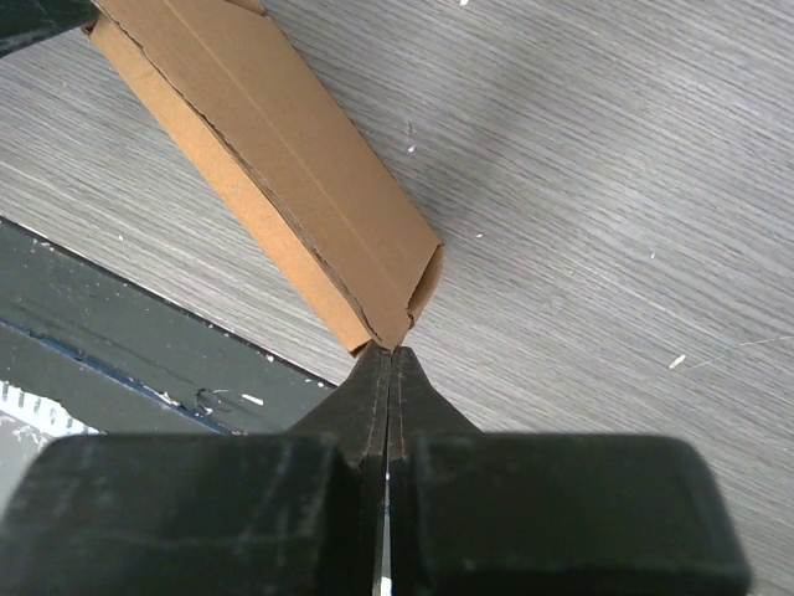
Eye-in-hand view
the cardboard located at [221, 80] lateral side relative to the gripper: left
